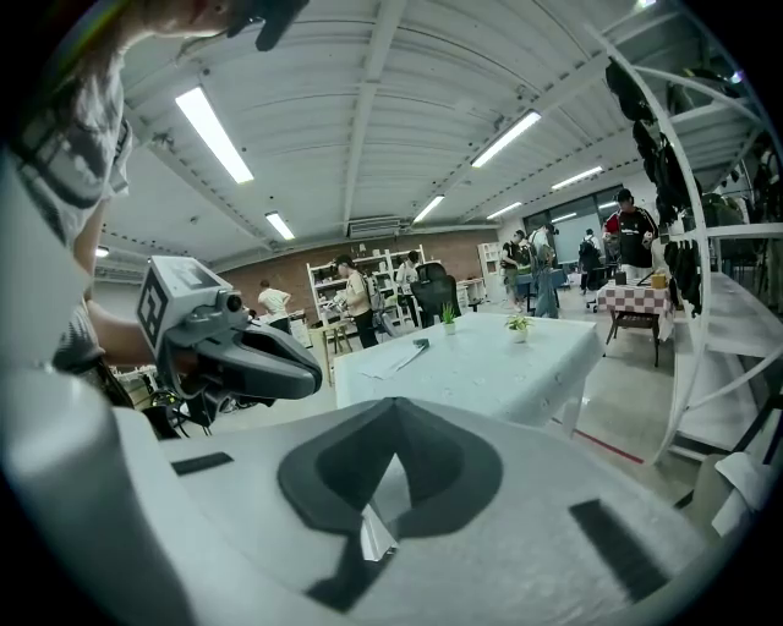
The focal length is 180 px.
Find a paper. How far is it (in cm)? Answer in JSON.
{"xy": [382, 363], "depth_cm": 60.3}
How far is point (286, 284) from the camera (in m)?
4.56
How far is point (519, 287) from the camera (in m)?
3.34
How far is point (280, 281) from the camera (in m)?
4.53
